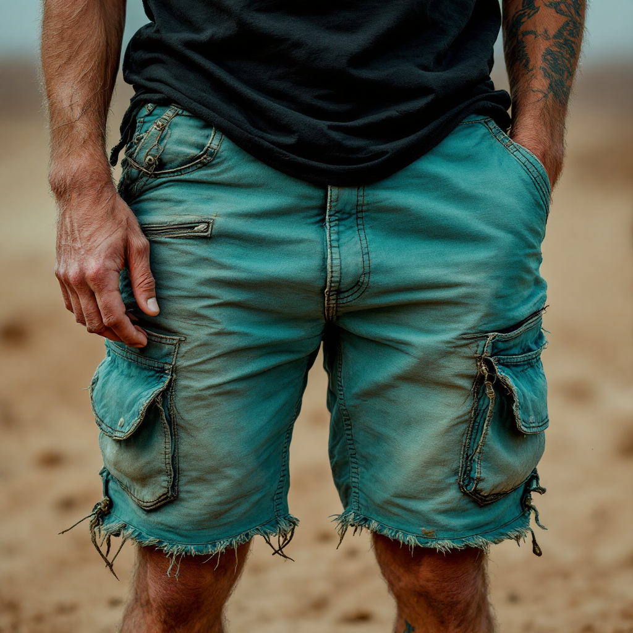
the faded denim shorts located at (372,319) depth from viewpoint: 1005 mm
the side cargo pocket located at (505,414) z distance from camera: 1016 mm
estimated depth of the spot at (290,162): 947 mm
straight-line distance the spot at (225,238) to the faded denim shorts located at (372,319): 162 mm
